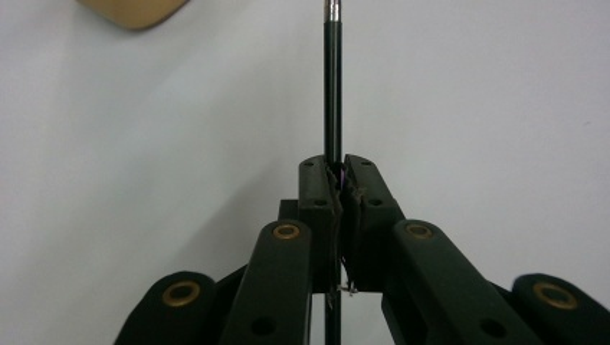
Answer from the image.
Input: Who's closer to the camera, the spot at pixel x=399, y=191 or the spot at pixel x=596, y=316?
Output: The spot at pixel x=596, y=316
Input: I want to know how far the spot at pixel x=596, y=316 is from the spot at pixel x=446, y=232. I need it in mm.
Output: 101 millimetres
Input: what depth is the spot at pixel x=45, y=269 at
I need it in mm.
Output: 145 millimetres
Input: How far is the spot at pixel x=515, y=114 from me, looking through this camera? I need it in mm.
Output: 167 millimetres
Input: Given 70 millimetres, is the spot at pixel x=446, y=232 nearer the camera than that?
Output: No
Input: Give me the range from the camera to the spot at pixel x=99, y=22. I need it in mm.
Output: 177 millimetres
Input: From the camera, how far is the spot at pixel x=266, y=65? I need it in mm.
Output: 171 millimetres
